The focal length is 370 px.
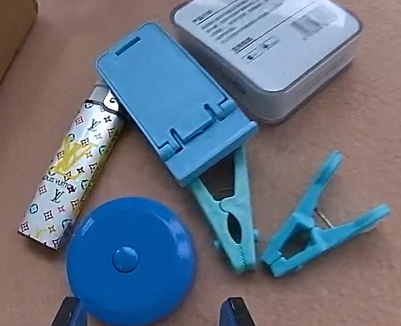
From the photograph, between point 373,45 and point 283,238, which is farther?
point 373,45

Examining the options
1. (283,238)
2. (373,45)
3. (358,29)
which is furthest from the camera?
(373,45)

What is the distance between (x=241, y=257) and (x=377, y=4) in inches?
6.83

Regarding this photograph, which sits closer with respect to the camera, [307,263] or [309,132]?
[307,263]

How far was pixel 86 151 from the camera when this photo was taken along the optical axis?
15.3 cm

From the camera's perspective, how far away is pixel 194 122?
0.143 meters

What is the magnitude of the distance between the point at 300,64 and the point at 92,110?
9.4 centimetres

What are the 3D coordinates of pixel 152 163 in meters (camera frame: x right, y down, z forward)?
(-0.021, 0.000, 0.158)

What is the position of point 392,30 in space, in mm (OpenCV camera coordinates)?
(111, -79, 180)

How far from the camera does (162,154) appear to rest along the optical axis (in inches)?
5.55

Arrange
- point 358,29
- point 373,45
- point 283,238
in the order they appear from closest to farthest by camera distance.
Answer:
point 283,238
point 358,29
point 373,45

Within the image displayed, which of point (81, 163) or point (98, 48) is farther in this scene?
point (98, 48)

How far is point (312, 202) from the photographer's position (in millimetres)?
130

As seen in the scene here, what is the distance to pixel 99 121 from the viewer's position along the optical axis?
158 mm

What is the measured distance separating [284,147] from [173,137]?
49 mm

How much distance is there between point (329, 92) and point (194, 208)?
8.4 centimetres

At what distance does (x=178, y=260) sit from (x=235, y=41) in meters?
0.093

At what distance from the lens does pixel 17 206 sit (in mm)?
157

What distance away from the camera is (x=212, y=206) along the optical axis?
0.136 m

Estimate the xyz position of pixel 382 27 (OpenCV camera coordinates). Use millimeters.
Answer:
(105, -79, 181)

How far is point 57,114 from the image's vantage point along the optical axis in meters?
0.175

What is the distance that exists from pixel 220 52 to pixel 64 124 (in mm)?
84

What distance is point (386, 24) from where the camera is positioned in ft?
0.597
